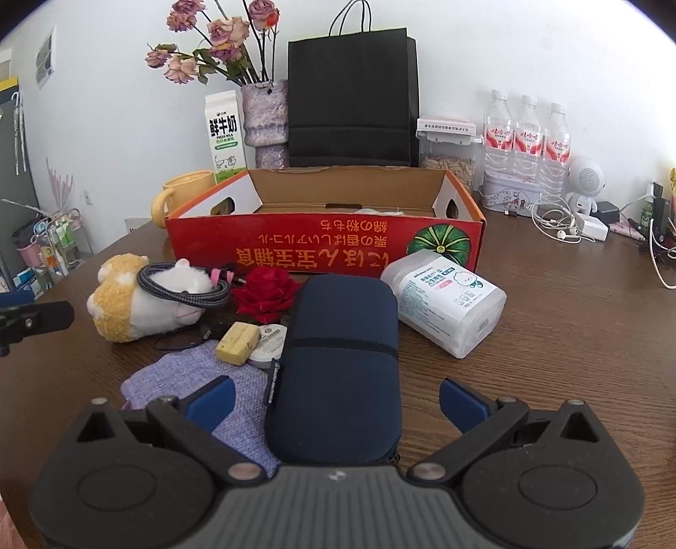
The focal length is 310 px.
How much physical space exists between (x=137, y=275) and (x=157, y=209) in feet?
0.84

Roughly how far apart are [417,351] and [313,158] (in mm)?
509

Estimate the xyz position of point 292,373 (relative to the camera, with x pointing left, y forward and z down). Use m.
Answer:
(0.026, 0.171, 0.039)

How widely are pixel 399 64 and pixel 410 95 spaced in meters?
0.06

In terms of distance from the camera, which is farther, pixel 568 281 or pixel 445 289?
pixel 568 281

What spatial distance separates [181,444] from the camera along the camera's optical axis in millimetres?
62

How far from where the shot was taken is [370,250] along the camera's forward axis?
28.4cm

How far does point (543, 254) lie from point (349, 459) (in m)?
0.37

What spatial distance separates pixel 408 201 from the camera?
1.529ft

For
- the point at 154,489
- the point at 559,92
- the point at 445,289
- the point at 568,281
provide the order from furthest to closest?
the point at 559,92, the point at 568,281, the point at 445,289, the point at 154,489

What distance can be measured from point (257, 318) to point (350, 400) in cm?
11.6

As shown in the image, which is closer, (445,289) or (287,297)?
(445,289)

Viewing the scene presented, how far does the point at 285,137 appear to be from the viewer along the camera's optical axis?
59.4 cm

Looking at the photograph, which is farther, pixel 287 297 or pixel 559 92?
pixel 559 92

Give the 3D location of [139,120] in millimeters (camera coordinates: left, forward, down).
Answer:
(722, 821, -666)

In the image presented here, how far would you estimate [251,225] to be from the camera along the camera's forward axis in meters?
0.29

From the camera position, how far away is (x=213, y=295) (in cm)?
24.3

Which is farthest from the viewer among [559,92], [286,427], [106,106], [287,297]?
[106,106]

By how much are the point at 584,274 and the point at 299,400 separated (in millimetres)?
378

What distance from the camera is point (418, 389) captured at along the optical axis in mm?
198

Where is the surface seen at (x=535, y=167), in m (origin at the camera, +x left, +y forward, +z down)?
(-0.381, 0.480, -0.267)

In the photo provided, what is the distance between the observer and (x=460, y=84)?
1.582 ft

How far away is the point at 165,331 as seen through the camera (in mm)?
247
